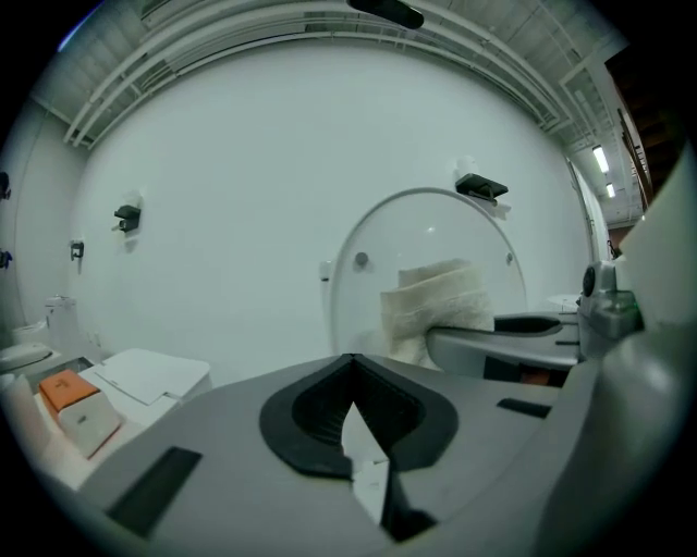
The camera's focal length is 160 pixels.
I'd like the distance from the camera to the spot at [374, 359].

I'd estimate 9.9 centimeters.

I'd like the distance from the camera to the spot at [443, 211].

I'd estimate 21.4 centimeters.

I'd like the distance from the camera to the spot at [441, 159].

I'd estimate 60.3 centimeters.

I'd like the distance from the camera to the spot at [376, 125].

I'd estimate 57.5 centimeters.

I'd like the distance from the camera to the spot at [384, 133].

I'd estimate 57.8 centimeters.

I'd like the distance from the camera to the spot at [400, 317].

I'd estimate 12.4 centimeters.

